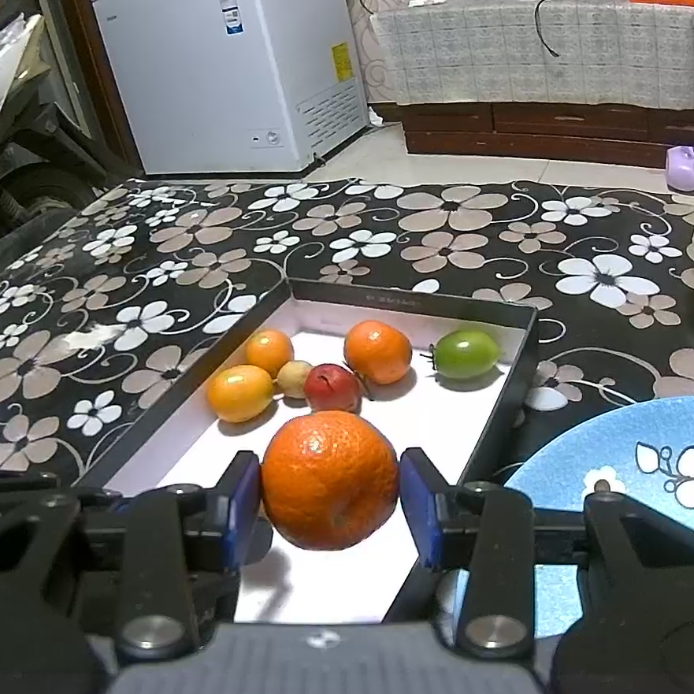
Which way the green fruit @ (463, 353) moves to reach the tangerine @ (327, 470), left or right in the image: left.
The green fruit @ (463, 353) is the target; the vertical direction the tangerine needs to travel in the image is up.
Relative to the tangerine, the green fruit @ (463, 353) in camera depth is farther.
